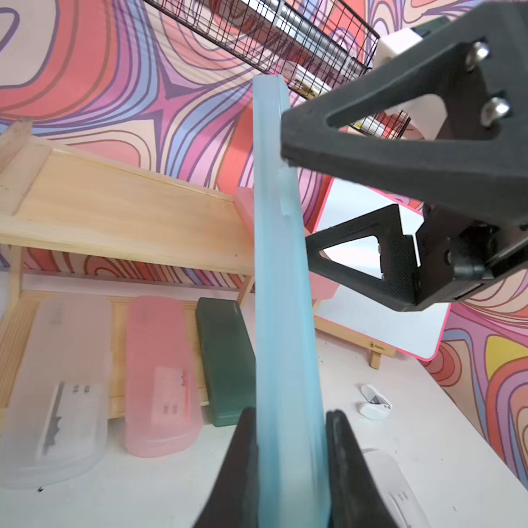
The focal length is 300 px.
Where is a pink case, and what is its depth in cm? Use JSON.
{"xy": [162, 389], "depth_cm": 33.8}
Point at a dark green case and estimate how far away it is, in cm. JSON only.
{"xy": [224, 336], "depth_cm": 43.6}
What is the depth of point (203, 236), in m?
0.30
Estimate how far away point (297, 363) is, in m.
0.09
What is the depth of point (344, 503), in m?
0.06
